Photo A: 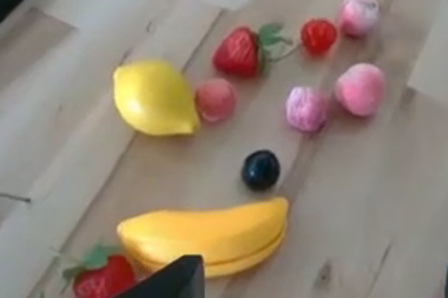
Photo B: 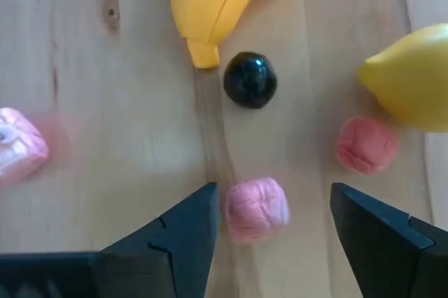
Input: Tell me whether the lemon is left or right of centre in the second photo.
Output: Right.
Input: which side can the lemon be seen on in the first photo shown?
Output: Left.
